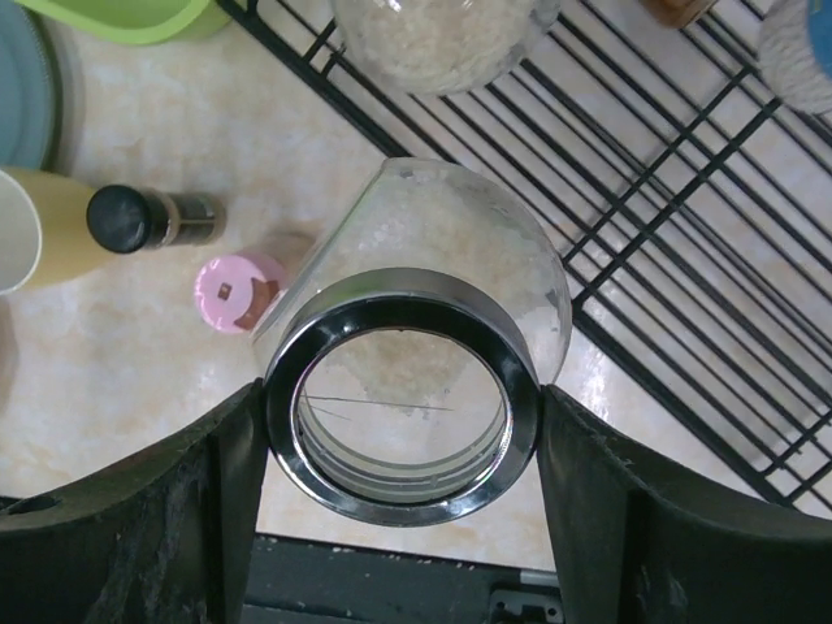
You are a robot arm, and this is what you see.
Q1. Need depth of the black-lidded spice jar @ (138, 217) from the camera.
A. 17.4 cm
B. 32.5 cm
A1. B

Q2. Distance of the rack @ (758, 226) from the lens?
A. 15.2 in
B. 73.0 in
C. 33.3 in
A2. A

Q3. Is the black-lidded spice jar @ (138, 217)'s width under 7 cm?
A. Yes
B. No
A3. A

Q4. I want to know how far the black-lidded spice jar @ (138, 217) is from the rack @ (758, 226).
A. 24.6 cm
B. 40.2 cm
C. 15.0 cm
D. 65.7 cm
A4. B

